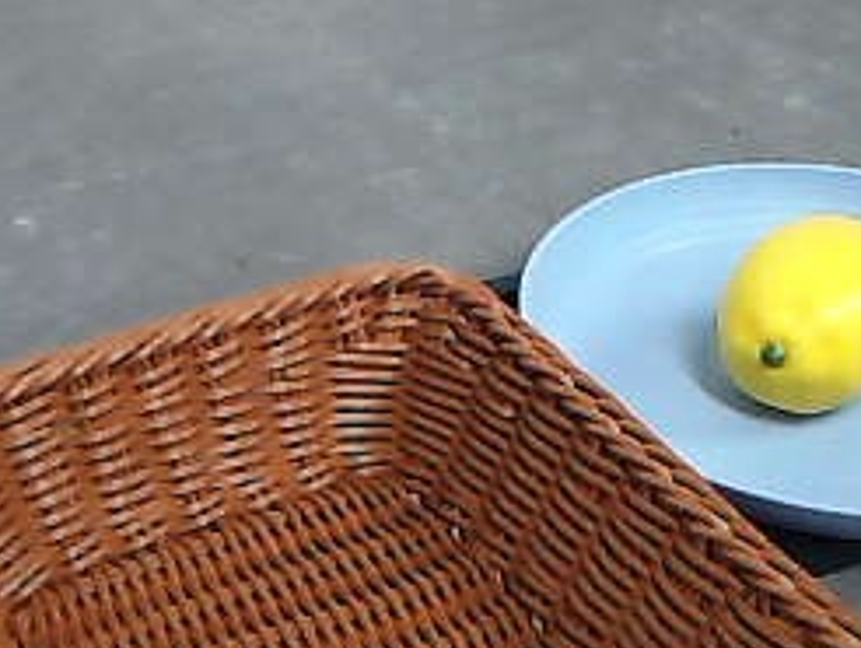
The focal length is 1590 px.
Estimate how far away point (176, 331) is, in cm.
45.0
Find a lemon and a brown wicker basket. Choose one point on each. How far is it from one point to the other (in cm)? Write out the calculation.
Lemon: pixel (820, 302), depth ~ 48.4 cm
Brown wicker basket: pixel (355, 464), depth ~ 48.0 cm
Gap in the image plane ~ 15.0 cm
Depth gap = 48.4 - 48.0 = 0.4 cm
Total distance = sqrt(gap in the image plane**2 + depth gap**2) = sqrt(15.0**2 + 0.4**2) = 15.0 cm
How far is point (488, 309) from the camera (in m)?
0.46
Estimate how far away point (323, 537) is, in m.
0.46
